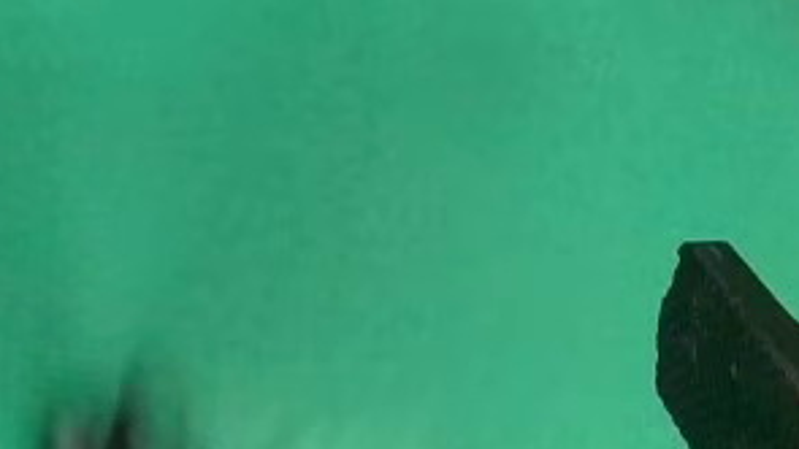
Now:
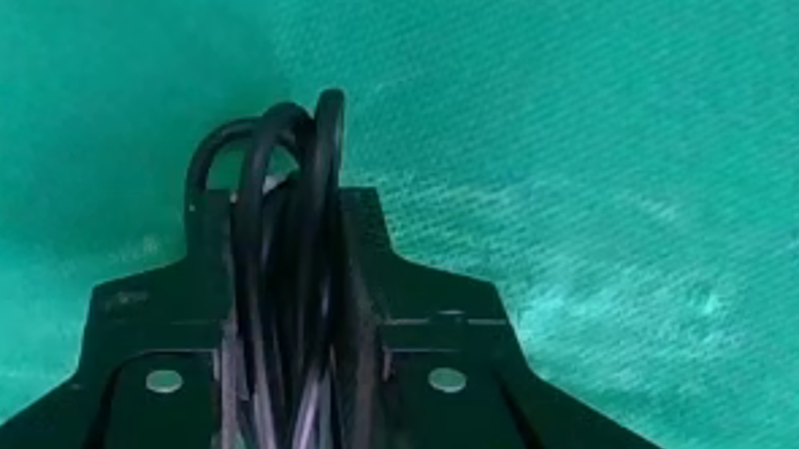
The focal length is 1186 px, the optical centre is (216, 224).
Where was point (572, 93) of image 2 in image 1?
[278, 371]
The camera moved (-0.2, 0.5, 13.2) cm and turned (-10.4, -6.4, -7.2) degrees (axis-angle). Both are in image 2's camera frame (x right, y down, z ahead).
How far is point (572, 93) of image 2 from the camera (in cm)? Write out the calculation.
In image 1: (278, 371)
Lens distortion: small
Without the rotation = (278, 371) rotated by (10.4, 6.4, 7.2) degrees = (406, 171)
Parallax in x = 406 - 572 = -166 px
Pixels from centre = 406 - 216 = 190 px
Depth = (focal length · move right - pixels from centre · move ahead) / parallax = (1186 · (-0.2) - 190 · 13.2) / (-166) = (-237.2 - 2508) / (-166) = -2745.2 / (-166) = 16.5 cm
